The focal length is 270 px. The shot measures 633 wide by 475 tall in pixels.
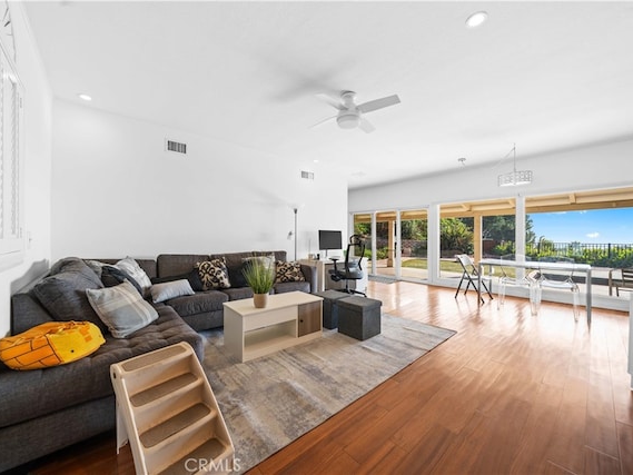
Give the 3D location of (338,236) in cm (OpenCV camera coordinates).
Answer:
(47, -3, 579)

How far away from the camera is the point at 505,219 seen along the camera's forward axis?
566 centimetres

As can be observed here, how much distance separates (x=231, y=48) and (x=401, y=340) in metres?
3.27

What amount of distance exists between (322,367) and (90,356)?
167 centimetres

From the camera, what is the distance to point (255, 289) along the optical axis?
2603mm

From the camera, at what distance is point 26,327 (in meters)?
1.62

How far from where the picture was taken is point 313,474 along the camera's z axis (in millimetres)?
1361

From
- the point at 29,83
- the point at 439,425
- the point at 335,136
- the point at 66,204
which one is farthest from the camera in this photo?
the point at 335,136

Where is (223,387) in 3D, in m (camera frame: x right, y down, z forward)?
(-0.73, 1.16, 2.07)

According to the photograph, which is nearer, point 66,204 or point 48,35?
point 48,35

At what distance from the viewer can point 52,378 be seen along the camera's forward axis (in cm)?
133

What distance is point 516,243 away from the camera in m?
5.43

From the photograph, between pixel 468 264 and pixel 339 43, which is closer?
pixel 339 43

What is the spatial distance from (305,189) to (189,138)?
2.38m

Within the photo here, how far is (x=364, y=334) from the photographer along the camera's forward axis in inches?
117

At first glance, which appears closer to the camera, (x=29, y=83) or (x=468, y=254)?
(x=29, y=83)

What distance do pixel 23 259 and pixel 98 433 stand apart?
1.32 meters

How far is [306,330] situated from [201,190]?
2.75 meters

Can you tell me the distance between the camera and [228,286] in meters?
3.69

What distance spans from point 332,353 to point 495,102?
3291mm

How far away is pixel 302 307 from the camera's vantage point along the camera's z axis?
291 centimetres

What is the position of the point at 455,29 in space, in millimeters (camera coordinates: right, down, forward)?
(1024, -1538, 1990)

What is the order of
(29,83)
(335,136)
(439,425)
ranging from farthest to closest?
(335,136)
(29,83)
(439,425)
